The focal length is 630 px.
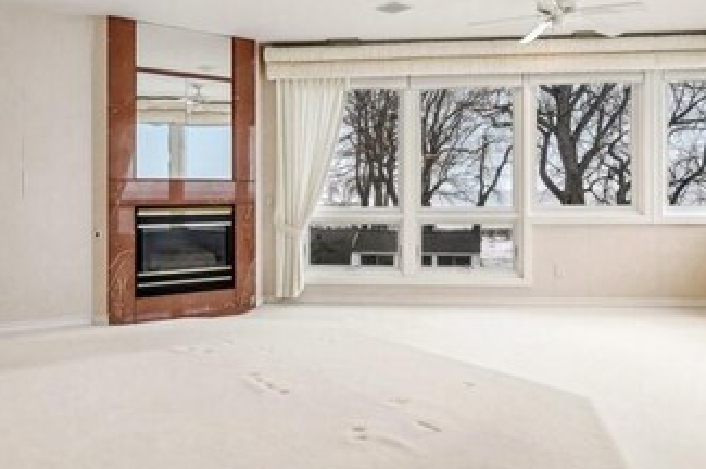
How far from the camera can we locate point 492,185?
617 cm

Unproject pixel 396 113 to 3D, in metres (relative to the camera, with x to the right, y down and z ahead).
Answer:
(0.46, -1.24, 6.32)

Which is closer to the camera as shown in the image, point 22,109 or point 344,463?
point 344,463

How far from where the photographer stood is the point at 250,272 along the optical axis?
6.17 m

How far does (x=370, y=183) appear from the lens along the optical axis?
21.0 feet

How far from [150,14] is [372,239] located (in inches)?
114

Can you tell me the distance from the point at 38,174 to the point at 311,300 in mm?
2634

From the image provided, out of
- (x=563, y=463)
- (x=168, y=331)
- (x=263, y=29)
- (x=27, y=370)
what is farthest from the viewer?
(x=263, y=29)

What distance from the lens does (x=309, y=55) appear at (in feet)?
19.9

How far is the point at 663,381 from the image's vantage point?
3556 mm

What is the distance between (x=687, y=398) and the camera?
3.26 meters

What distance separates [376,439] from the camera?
2496 millimetres

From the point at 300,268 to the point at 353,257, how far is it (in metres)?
0.56

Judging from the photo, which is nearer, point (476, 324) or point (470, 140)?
point (476, 324)

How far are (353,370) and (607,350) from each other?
6.31 ft

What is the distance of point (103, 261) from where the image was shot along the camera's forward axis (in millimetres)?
5462

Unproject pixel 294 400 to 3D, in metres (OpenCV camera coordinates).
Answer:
(-0.26, 0.76, 3.01)

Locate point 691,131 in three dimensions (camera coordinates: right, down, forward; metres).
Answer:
(3.26, -0.99, 5.72)

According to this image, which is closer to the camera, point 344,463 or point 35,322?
point 344,463

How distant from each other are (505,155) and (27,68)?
422 cm

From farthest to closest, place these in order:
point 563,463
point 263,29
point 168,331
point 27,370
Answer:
1. point 263,29
2. point 168,331
3. point 27,370
4. point 563,463

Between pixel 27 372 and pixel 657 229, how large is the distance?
202 inches

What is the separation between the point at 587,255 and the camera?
5.88 m
